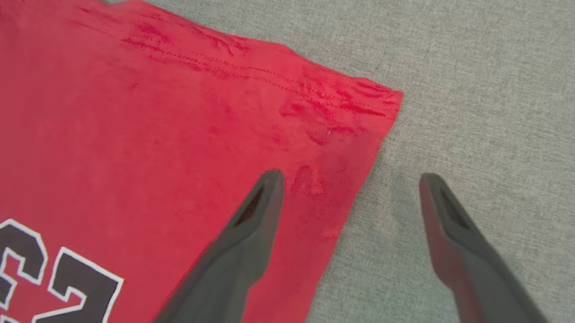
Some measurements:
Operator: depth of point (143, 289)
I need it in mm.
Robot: Roughly 202 millimetres.
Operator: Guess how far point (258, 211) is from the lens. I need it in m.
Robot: Looks like 0.088 metres.
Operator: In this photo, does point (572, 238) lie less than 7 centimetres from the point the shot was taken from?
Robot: nope
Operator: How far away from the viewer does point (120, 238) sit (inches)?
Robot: It's 8.1 inches away.
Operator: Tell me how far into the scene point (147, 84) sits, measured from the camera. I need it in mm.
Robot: About 210 millimetres.
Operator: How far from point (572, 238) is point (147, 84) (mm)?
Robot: Roughly 254 millimetres.
